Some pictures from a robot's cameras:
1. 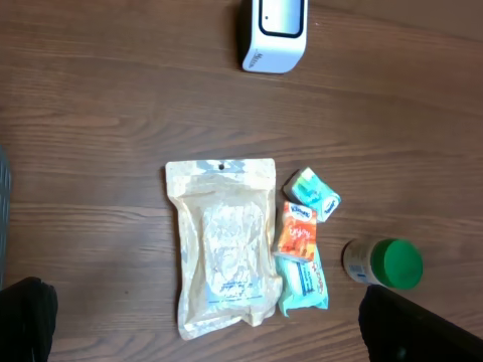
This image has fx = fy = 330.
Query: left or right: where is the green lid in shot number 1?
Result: right
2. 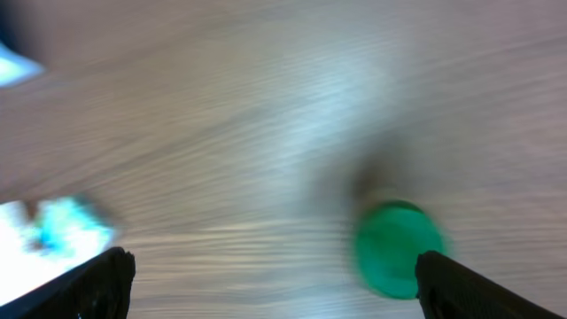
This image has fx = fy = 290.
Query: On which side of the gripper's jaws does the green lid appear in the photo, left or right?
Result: right
